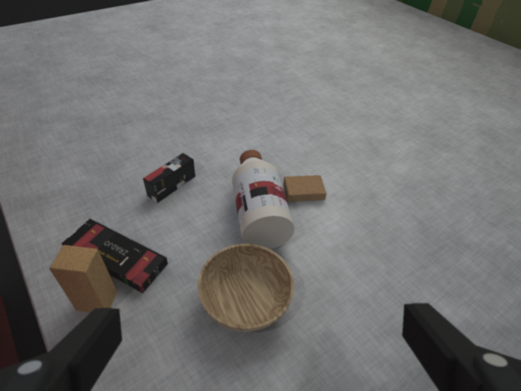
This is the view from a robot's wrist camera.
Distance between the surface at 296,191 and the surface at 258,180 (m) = 0.076
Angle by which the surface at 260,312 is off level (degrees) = 0
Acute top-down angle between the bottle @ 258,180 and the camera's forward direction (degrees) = 12
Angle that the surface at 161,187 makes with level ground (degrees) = 90
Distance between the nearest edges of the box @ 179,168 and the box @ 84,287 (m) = 0.130
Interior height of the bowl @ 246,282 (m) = 0.027
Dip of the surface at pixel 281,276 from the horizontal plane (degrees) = 59
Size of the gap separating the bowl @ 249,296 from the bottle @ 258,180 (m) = 0.013
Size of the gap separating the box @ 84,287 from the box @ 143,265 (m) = 0.012
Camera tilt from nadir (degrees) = 44
